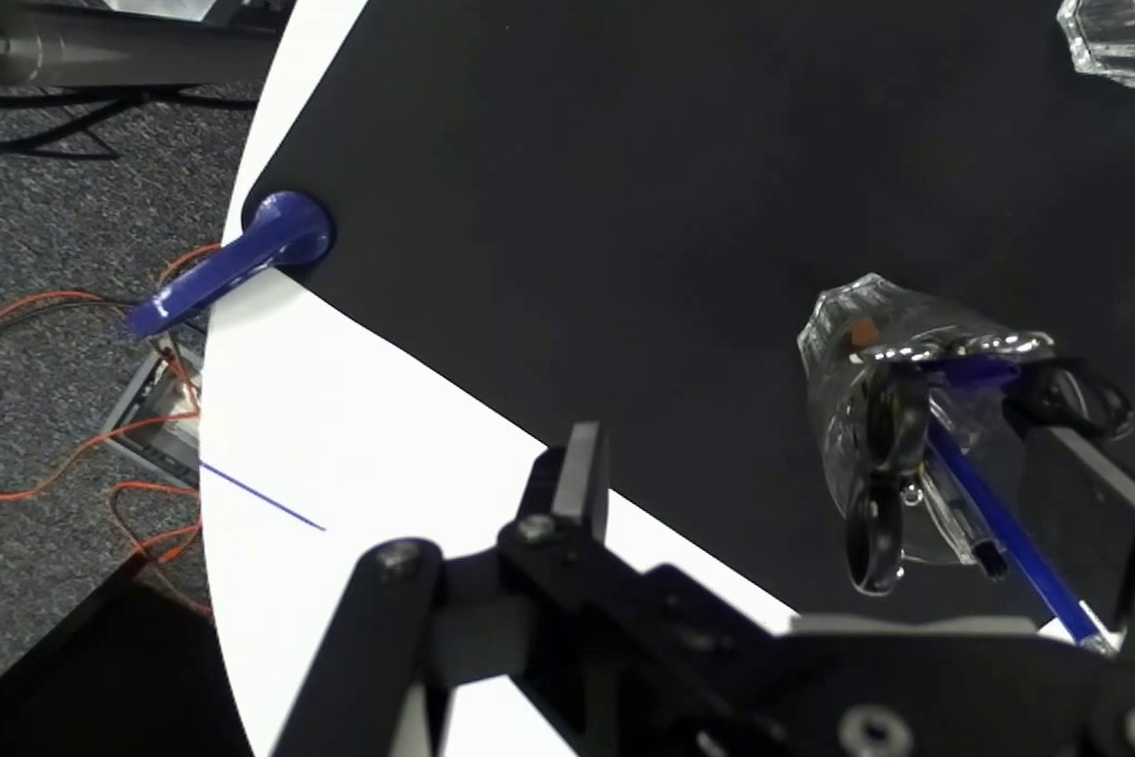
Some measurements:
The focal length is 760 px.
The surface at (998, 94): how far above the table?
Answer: 0.000 m
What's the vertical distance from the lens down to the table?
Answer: 0.322 m
